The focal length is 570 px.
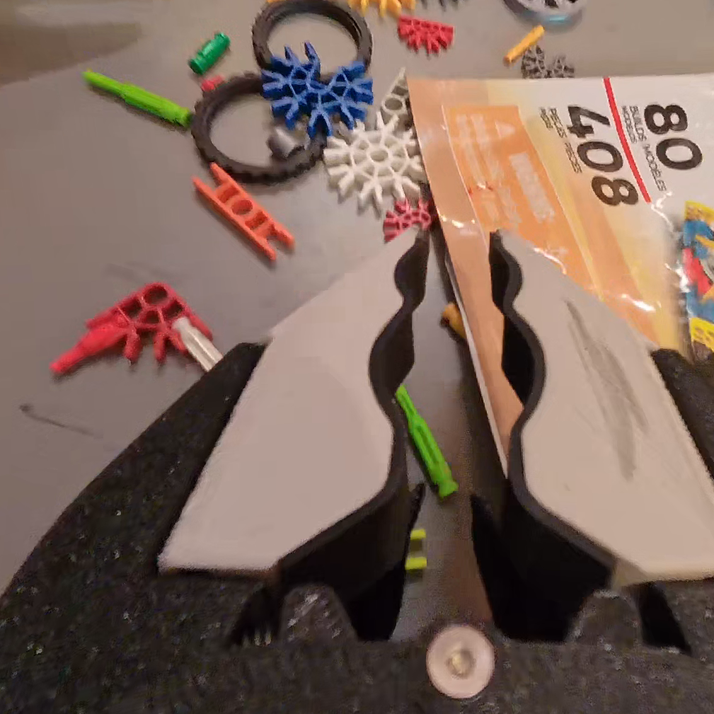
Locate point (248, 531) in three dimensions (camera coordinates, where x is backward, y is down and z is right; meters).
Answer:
(-0.073, 0.019, -0.011)

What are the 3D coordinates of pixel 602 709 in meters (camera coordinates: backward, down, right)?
(-0.049, 0.030, 0.022)

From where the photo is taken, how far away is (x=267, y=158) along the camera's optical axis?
203 millimetres

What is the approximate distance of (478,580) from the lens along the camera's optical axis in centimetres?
16.5

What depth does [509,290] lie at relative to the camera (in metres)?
0.118

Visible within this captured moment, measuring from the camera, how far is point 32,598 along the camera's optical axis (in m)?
0.070

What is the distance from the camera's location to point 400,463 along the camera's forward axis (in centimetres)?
7.7

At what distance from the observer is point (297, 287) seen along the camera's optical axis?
0.189 metres

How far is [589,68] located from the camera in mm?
218

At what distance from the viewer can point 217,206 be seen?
0.191 m

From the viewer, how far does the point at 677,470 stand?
70 mm
